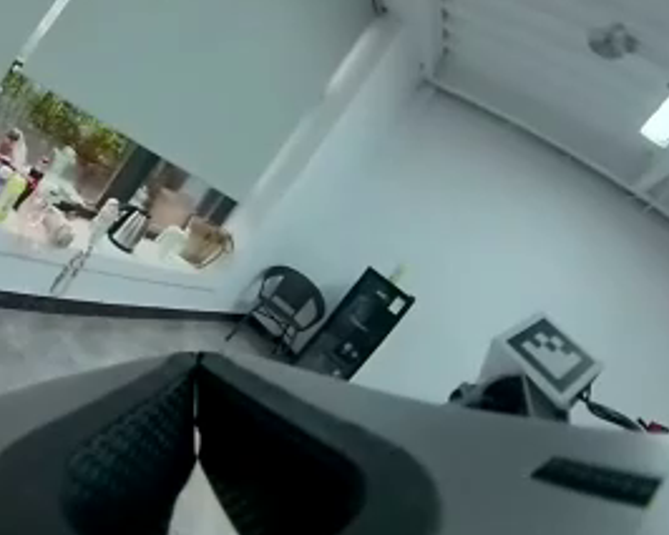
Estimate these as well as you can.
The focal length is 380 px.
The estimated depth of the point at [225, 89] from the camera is 167.7 centimeters.
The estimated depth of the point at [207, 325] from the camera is 274.8 centimeters.
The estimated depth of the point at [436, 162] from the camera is 330.4 centimeters.
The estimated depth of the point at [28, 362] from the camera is 112.0 centimeters.
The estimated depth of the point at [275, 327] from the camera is 324.6 centimeters.
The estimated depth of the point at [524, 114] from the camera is 317.0 centimeters.
